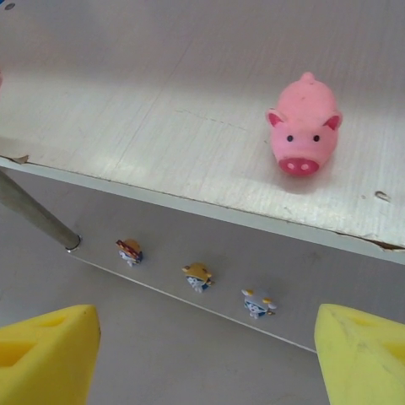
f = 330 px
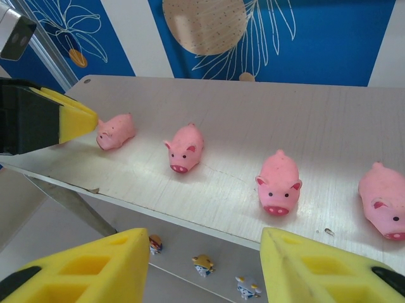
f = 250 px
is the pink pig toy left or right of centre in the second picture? right
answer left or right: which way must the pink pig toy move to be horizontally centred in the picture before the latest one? left
